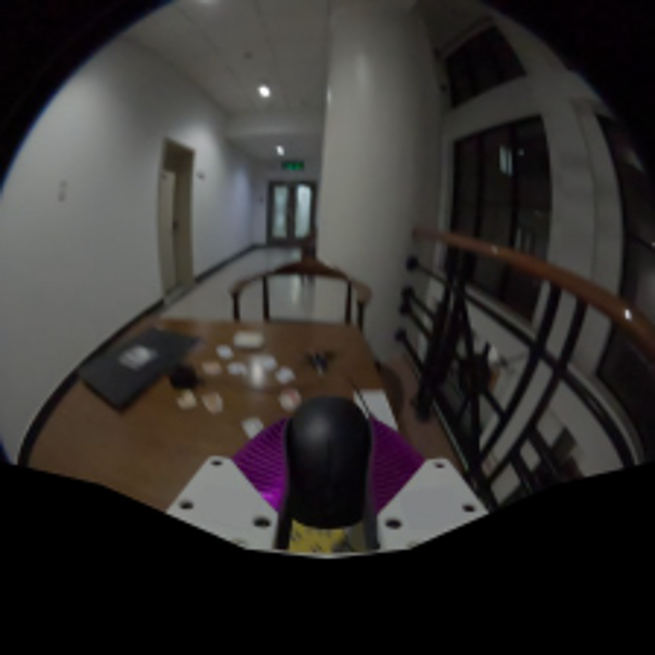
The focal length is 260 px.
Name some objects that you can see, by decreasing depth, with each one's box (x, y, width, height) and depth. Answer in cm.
- wooden chair: [231, 254, 140, 76]; 136.9 cm
- small white card: [216, 345, 18, 15]; 57.4 cm
- small black object: [307, 351, 26, 23]; 56.4 cm
- small white card: [251, 354, 27, 17]; 55.9 cm
- small white card: [275, 368, 20, 15]; 51.8 cm
- small white card: [202, 360, 20, 17]; 51.4 cm
- black laptop: [79, 328, 120, 81]; 44.9 cm
- small black object: [170, 366, 29, 23]; 42.8 cm
- small white card: [202, 392, 20, 23]; 41.2 cm
- small white card: [175, 392, 21, 17]; 41.1 cm
- small white card: [243, 418, 20, 21]; 37.6 cm

